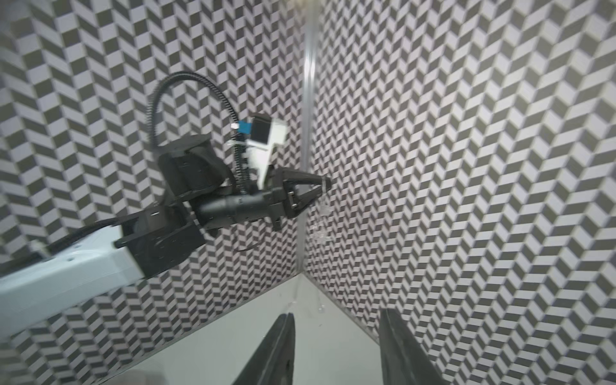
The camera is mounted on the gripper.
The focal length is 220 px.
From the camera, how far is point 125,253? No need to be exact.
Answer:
25 centimeters.
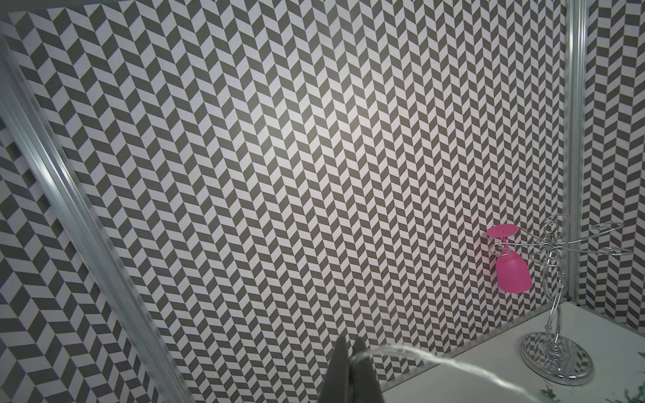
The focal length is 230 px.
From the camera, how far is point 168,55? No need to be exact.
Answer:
40 centimeters.
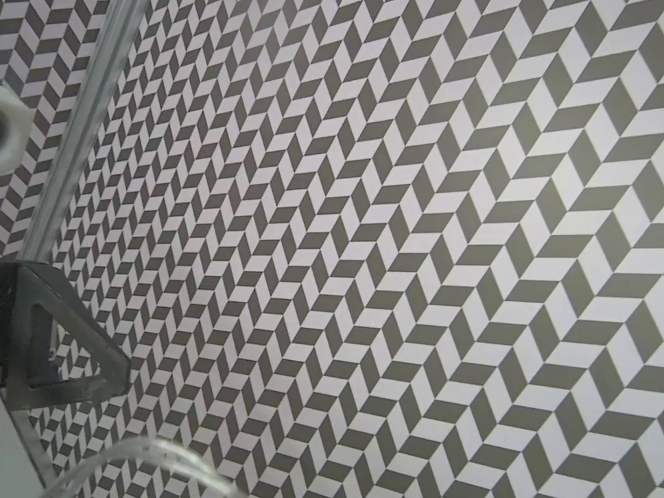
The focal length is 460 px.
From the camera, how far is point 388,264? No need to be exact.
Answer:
43 centimeters.
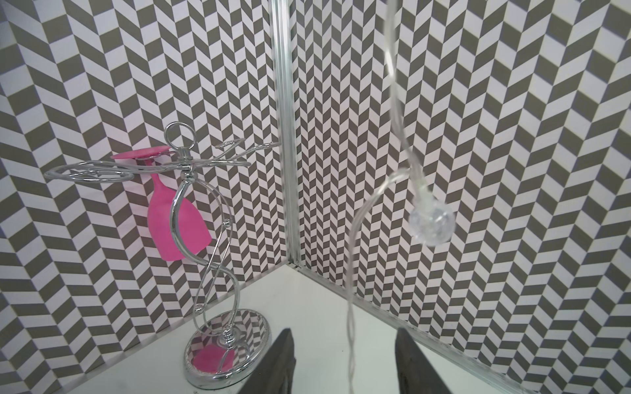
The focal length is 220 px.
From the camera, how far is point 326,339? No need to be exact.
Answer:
43 centimeters.
